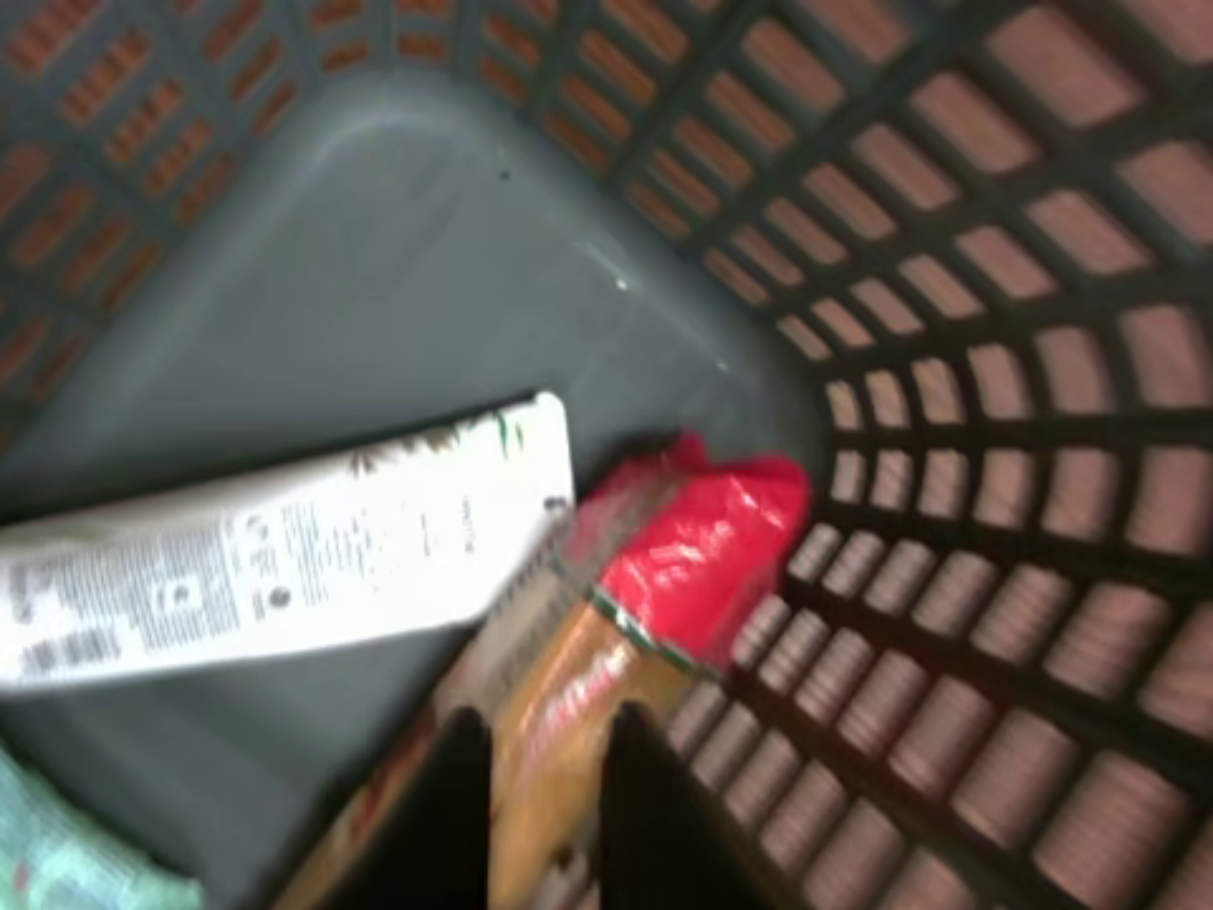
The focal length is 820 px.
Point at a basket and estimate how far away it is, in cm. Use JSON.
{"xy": [155, 241], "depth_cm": 25.0}
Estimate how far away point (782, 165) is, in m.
0.204
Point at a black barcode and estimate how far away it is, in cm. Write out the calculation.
Location: (82, 648)
Opposite edges: (24, 661), (118, 641)
Size in the image = sqrt((118 - 24)^2 + (661 - 641)^2) = 96 px
Actual size: about 2.6 cm
Distance from the camera = focal length * actual size / size in the image = 820 * 2.6 / 96 = 22.2 cm
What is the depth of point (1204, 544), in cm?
15.4
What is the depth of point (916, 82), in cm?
15.6
